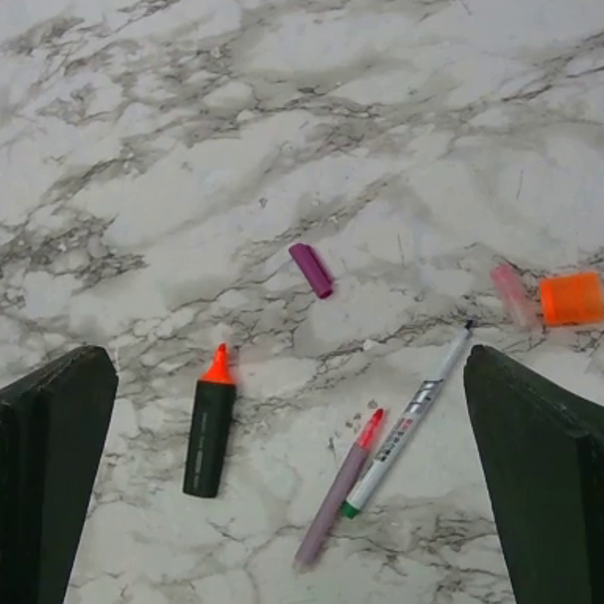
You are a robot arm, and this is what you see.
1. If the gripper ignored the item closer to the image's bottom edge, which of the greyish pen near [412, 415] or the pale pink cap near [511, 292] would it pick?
the pale pink cap
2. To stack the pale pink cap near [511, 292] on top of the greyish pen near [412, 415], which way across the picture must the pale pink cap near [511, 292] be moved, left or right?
left
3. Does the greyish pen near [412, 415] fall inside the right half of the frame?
yes
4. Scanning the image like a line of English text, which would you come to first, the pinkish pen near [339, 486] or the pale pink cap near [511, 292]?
the pinkish pen
